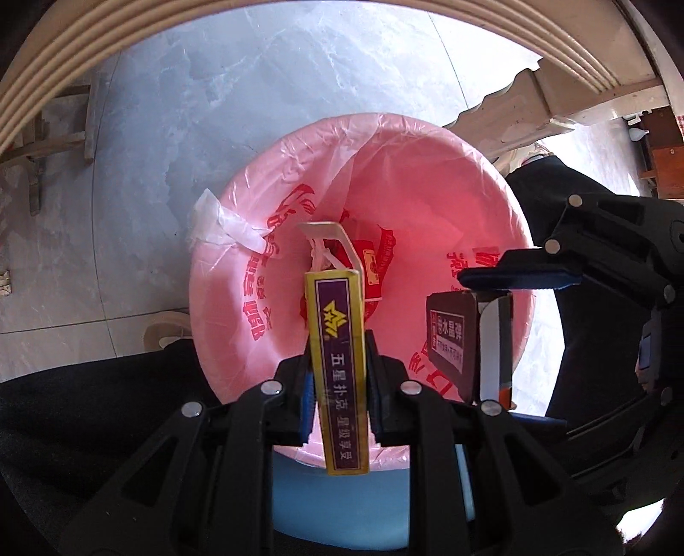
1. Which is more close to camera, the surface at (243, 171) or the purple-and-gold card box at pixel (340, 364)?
purple-and-gold card box at pixel (340, 364)
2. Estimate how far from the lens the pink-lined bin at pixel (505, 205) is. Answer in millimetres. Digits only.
168
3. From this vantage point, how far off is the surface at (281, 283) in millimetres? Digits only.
326
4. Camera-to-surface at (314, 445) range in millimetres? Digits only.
162
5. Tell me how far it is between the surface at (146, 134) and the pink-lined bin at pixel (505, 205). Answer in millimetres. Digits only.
551
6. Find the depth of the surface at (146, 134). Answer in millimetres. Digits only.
331
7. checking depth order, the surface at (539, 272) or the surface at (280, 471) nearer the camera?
surface at (539, 272)
